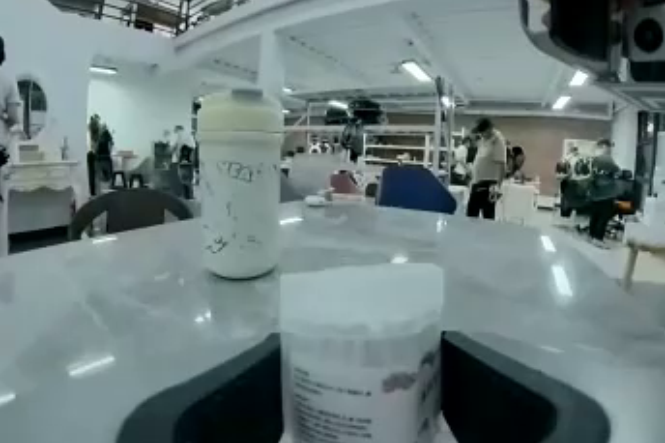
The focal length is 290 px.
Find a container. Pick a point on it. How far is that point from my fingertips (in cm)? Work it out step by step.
Where the fingertips would meet: pixel (382, 326), depth ≈ 11.0 cm
Container: pixel (236, 124), depth ≈ 25.0 cm
Ahead = object depth - fingertip depth = 25.0 - 11.0 = 14.0 cm
Right of the fingertips ≈ -12.2 cm
Down from the fingertips ≈ -11.5 cm
Total distance = √(ahead² + right² + down²) = √(14.0² + (-12.2)² + (-11.5)²) = 21.8 cm
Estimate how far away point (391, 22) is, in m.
3.174
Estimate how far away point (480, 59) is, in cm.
432.6
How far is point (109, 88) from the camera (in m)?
3.959
